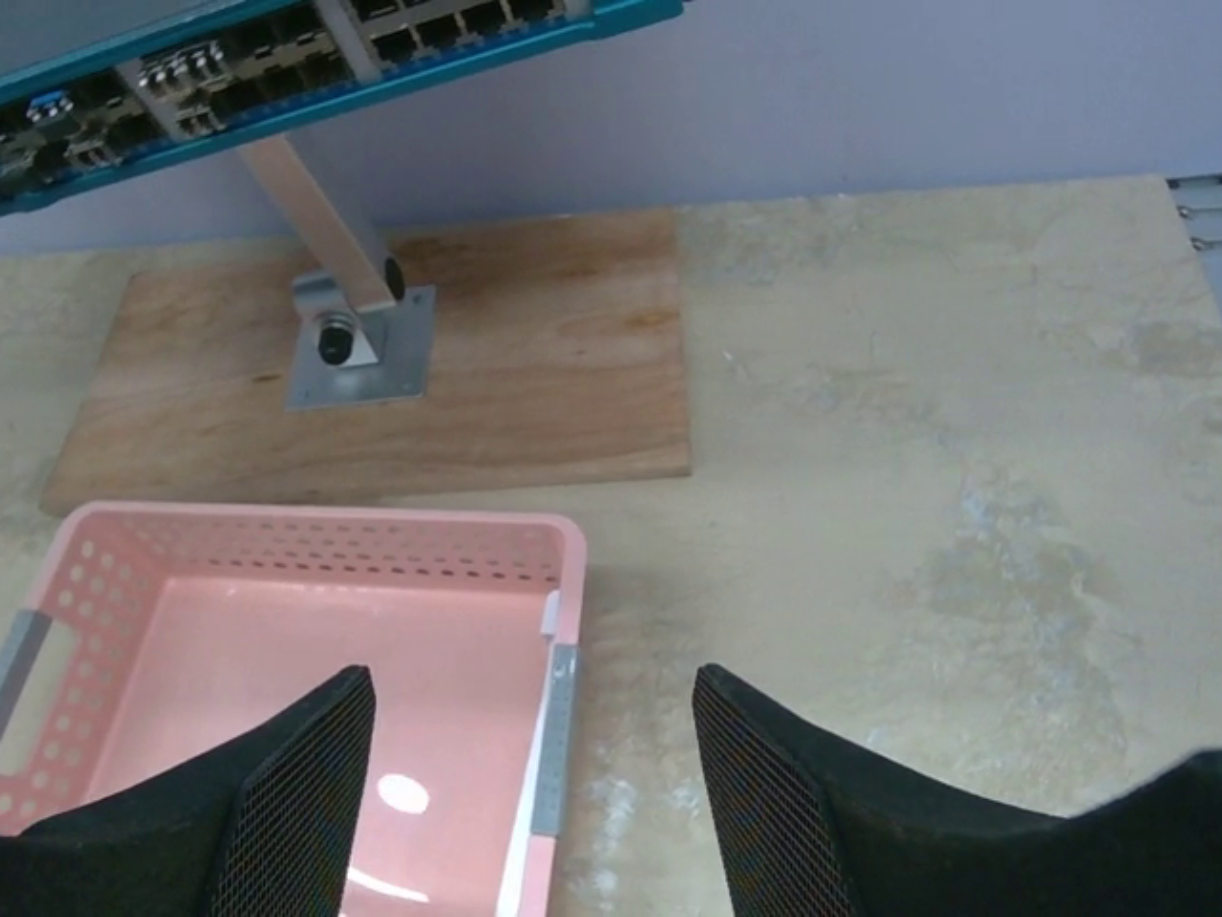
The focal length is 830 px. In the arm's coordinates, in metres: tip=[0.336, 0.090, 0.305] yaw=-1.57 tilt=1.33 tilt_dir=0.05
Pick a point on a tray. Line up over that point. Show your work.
Tray: pixel (220, 602)
Where the gripper would land: (665, 885)
Error right in the picture ≈ -0.256 m
Error up in the picture ≈ 0.164 m
Picture right, in the arm's axes = (cos(yaw), sin(yaw)) = (cos(-1.57), sin(-1.57)) = (0.001, -1.000)
Picture up, in the arm's axes = (-sin(yaw), cos(yaw)) = (1.000, 0.001)
Move = error right × picture right + error up × picture up = -0.256 × (0.001, -1.000) + 0.164 × (1.000, 0.001) = (0.164, 0.256) m
New position = tip + move = (0.336, 0.090) + (0.164, 0.256) = (0.500, 0.346) m
Length of the move = √(0.164² + 0.256²) = 0.304 m
Lined up before moving (within 0.02 m)? 0.304 ≥ 0.02, so no
